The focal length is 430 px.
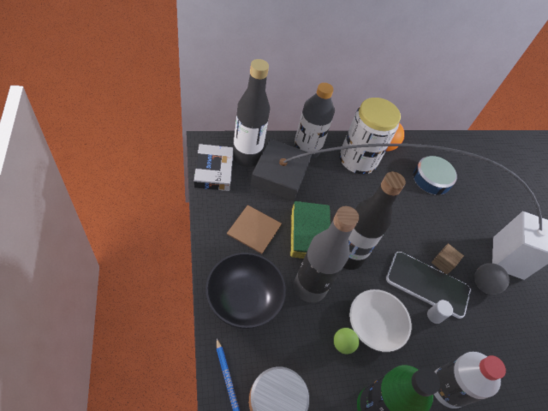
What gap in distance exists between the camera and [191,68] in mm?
1086

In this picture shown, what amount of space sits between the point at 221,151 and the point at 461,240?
51.3 cm

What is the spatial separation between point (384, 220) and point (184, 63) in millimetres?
681

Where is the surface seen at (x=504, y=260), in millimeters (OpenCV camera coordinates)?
(430, 103, 802)

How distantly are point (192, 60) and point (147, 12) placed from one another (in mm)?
1337

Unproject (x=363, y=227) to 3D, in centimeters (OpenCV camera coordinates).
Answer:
(14.1, 3.4, 67.6)

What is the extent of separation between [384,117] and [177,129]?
1.13 metres

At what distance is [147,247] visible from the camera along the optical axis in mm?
1448

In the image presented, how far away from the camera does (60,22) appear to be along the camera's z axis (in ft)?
6.66

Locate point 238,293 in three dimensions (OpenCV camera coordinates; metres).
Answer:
(-0.060, 0.148, 0.725)

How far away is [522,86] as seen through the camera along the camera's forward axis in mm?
2284

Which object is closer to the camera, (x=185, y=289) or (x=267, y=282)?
(x=267, y=282)

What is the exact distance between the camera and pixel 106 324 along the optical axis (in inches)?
50.73

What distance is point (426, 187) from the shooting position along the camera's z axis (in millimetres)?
903

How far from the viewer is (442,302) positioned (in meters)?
0.73

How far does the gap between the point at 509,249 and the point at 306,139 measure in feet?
1.43

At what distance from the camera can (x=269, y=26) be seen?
1.02 m

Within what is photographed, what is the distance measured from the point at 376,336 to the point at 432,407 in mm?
132

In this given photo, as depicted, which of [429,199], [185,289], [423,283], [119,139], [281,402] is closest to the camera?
[281,402]

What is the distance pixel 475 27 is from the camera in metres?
1.11

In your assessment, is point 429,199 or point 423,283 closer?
point 423,283

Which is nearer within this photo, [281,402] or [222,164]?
[281,402]

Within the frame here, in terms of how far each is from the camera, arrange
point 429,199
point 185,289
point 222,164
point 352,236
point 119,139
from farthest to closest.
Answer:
point 119,139
point 185,289
point 429,199
point 222,164
point 352,236
